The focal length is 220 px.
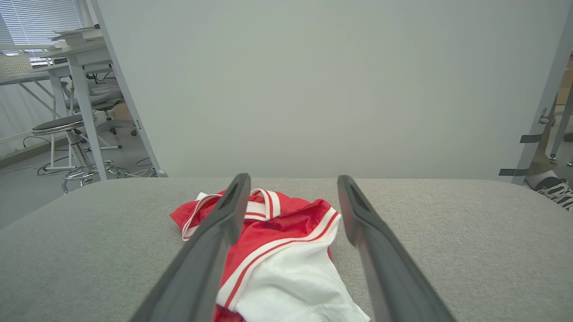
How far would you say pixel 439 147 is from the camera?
0.572 m

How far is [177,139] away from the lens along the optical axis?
80.6 cm

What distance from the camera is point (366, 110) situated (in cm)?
57.9

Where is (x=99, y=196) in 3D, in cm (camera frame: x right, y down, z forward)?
(-43.2, 8.4, 49.7)

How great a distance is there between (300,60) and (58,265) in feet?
2.022

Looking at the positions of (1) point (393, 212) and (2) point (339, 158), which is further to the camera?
(2) point (339, 158)

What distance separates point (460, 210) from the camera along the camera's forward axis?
0.333 m

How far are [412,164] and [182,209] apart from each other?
1.918 ft

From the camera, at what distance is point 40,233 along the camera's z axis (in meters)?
0.385

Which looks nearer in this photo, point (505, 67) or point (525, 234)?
point (525, 234)

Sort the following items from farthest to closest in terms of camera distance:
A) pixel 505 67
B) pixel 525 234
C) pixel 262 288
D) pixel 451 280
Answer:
1. pixel 505 67
2. pixel 525 234
3. pixel 451 280
4. pixel 262 288

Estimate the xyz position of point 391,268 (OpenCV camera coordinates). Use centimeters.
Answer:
(3.1, 3.2, 6.3)

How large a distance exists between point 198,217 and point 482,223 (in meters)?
0.411

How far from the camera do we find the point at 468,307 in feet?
0.670

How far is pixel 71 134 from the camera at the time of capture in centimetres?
131.0

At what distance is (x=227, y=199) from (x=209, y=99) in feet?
2.195

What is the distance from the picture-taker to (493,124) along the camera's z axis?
20.31 inches
